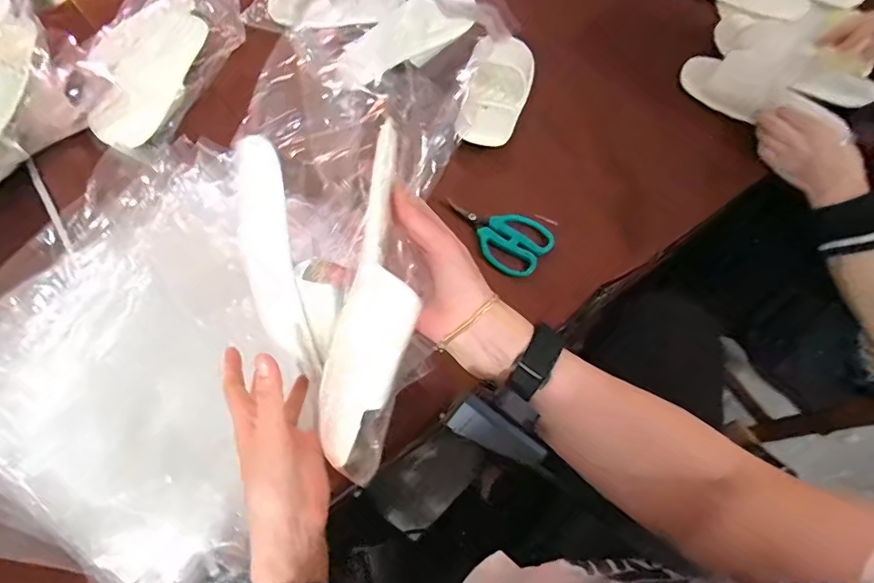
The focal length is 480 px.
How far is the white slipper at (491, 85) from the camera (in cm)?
68.8
